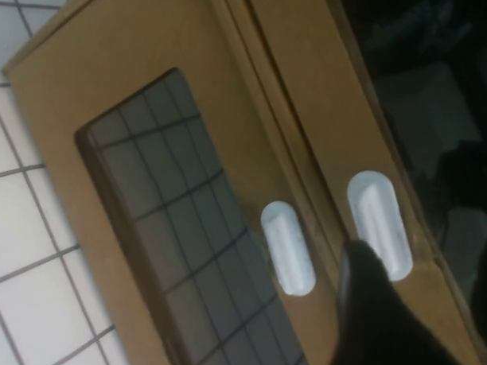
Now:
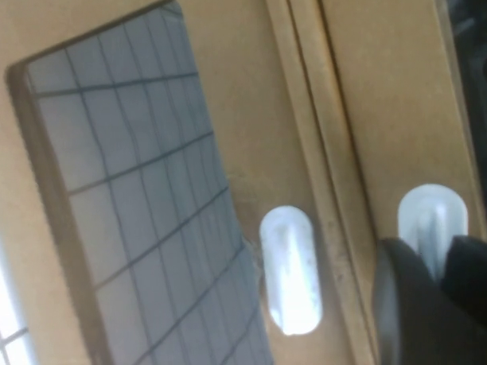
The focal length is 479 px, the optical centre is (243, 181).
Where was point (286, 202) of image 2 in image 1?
[275, 198]
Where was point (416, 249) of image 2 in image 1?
[361, 217]
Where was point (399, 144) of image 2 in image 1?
[340, 144]
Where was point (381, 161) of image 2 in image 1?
[330, 159]
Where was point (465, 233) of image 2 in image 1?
[395, 203]
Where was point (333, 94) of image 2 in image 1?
[289, 117]
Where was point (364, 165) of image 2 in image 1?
[319, 163]
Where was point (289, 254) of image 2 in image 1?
[281, 236]
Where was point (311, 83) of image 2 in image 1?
[274, 111]
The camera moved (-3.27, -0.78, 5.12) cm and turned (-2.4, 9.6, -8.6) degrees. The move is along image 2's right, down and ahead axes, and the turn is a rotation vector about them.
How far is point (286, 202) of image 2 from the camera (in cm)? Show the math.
Same point in image 1: (275, 198)
Lens distortion: small
Without the rotation = (275, 198) rotated by (2.4, -9.6, 8.6) degrees = (193, 177)
Parallax in x = 193 - 286 = -93 px
Pixels from centre = 193 - 243 = -50 px
Depth = (focal length · move right - pixels from centre · move ahead) / parallax = (479 · (-3.27) - (-50) · 5.12) / (-93) = (-1566.33 - (-256)) / (-93) = -1310.33 / (-93) = 14.1 cm
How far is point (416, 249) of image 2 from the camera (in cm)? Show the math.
Same point in image 1: (361, 217)
Lens distortion: small
Without the rotation = (361, 217) rotated by (2.4, -9.6, 8.6) degrees = (274, 207)
Parallax in x = 274 - 416 = -142 px
Pixels from centre = 274 - 243 = 31 px
Depth = (focal length · move right - pixels from centre · move ahead) / parallax = (479 · (-3.27) - 31 · 5.12) / (-142) = (-1566.33 - 158.72) / (-142) = -1725.05 / (-142) = 12.1 cm
